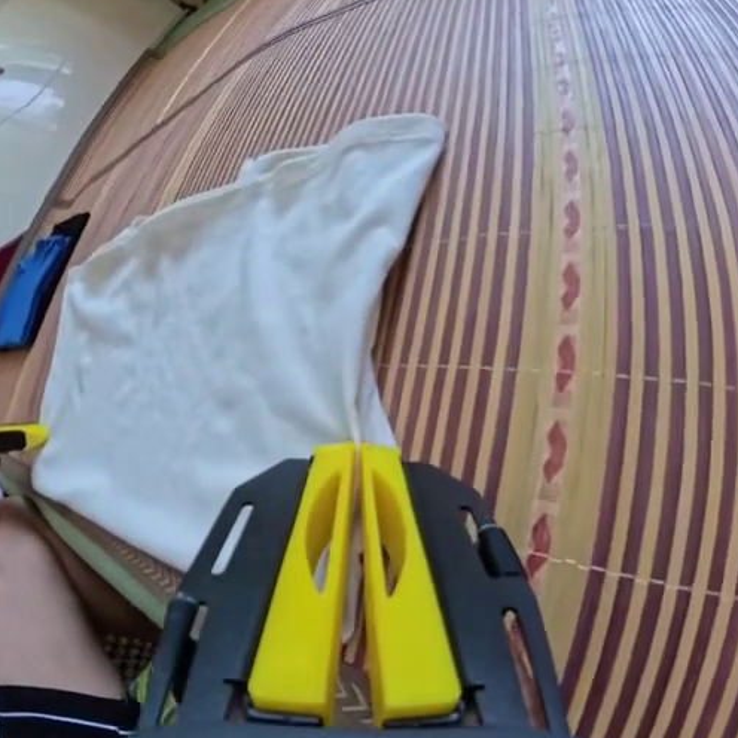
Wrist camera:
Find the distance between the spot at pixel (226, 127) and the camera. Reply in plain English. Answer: The spot at pixel (226, 127) lies at roughly 571 mm from the camera.
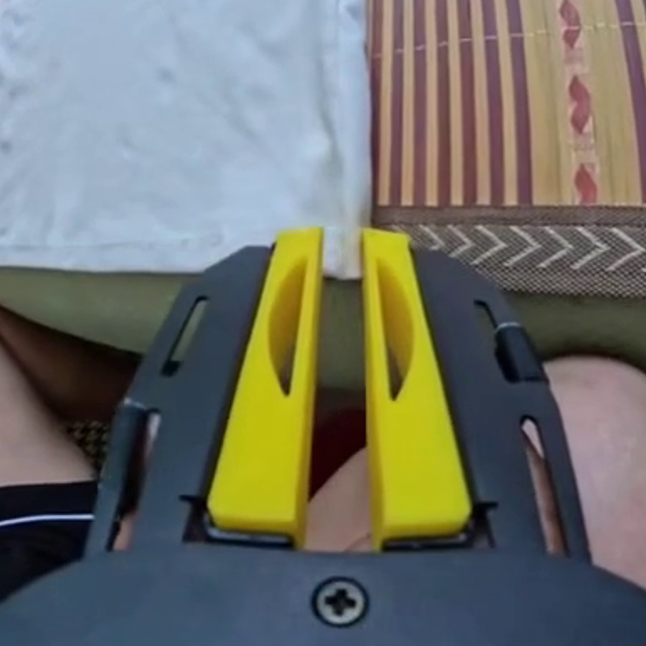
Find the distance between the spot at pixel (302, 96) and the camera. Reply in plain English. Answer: The spot at pixel (302, 96) lies at roughly 278 mm from the camera.
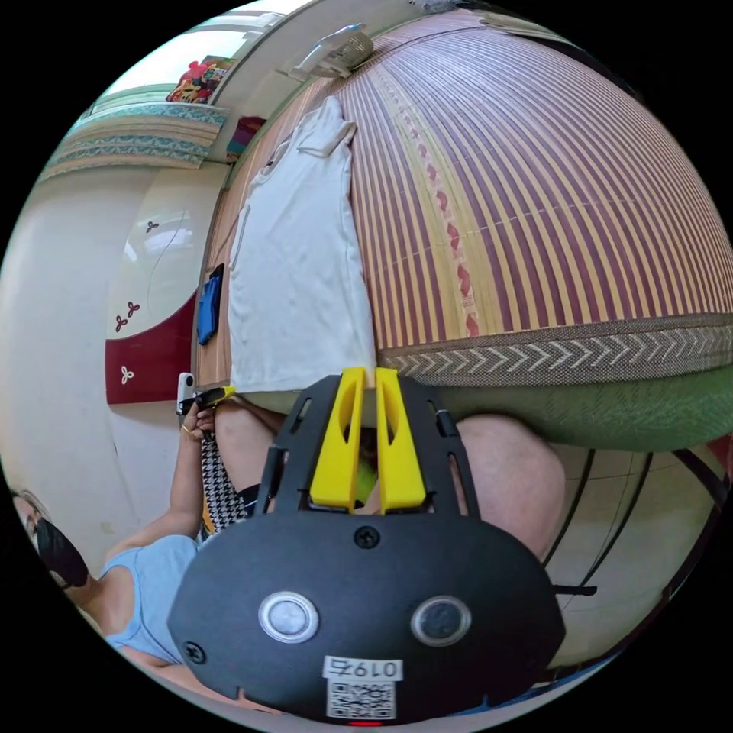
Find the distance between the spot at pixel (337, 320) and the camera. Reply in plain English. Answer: The spot at pixel (337, 320) lies at roughly 293 mm from the camera.
